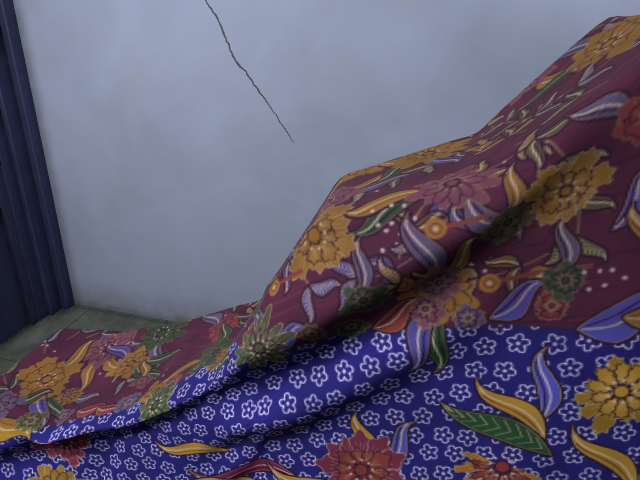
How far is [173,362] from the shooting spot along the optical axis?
0.537 metres

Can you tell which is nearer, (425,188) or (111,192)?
(425,188)

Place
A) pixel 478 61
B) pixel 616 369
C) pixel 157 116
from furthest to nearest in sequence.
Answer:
pixel 157 116
pixel 478 61
pixel 616 369

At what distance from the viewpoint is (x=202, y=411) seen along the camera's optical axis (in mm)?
454

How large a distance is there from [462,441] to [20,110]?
2005 mm

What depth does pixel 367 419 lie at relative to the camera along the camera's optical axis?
0.423 m

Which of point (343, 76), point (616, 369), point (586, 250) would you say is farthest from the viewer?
point (343, 76)

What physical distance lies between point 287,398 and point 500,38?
1366 mm

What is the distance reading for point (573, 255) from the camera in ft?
1.081

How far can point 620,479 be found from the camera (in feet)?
1.264

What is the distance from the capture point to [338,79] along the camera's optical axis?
153.4cm

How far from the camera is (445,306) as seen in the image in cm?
36.2

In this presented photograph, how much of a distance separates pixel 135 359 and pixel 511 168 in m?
0.501

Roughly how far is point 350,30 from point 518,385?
53.23 inches

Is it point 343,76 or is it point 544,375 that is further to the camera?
point 343,76

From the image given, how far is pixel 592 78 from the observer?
0.330 m

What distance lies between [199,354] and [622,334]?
411 millimetres

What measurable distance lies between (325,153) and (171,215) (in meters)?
0.715

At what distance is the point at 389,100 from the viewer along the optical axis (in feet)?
5.010

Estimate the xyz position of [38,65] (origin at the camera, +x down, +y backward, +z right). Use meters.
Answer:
(-0.670, -1.738, -1.080)

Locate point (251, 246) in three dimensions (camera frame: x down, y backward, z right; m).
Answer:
(0.027, -1.869, -0.283)

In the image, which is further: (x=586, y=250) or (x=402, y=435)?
(x=402, y=435)

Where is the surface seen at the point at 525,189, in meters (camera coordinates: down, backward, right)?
(-0.034, -0.309, 0.140)
